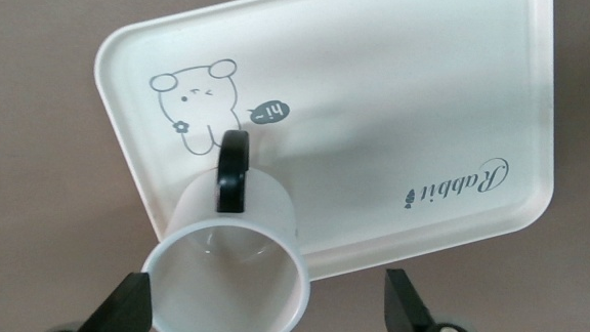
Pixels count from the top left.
Input: Someone directly behind the camera, looking where it looks, wants to face the cream tray located at (425,85). Should they turn right or left?
Output: right
Input: Which side edge, right or left, would the cream tray located at (425,85) leave the frame through if it took the longest horizontal path out?
Output: left
